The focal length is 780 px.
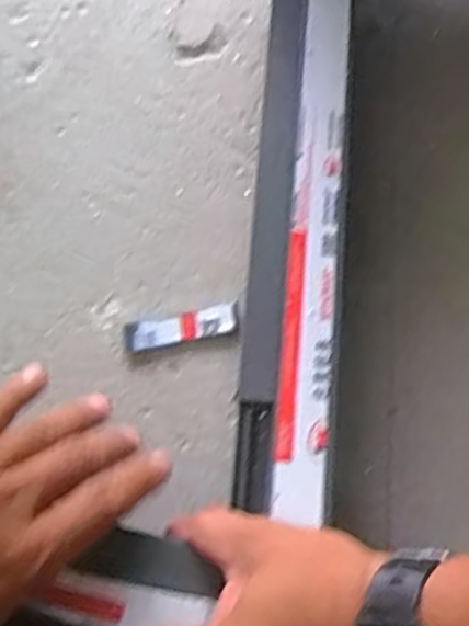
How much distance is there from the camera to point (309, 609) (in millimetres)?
312

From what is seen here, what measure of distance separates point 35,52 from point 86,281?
0.545ft

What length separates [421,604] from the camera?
0.950ft

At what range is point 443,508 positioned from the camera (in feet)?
1.404

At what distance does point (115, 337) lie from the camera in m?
0.458

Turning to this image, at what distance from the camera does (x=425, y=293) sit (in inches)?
18.70

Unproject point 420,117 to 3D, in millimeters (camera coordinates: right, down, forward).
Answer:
(122, -128, 509)

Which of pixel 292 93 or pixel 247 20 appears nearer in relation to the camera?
pixel 292 93

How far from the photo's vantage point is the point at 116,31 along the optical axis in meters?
0.522

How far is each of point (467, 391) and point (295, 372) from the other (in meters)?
0.119

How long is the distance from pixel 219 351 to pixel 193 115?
157 millimetres

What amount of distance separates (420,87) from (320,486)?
0.282m

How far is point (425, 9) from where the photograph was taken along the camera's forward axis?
1.752 feet

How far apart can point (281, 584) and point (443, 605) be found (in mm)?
68

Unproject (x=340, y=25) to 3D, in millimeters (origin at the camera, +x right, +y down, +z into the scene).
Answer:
(62, -169, 458)

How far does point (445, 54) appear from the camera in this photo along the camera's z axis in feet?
1.713

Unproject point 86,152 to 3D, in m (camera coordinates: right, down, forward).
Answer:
(-0.093, -0.101, 0.492)

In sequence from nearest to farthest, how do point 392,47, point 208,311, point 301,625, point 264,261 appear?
point 301,625
point 264,261
point 208,311
point 392,47

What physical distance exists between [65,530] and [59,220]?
0.216 metres

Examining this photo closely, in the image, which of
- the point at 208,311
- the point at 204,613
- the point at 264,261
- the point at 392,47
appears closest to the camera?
the point at 204,613

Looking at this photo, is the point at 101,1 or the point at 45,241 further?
the point at 101,1

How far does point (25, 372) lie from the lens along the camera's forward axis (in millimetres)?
382
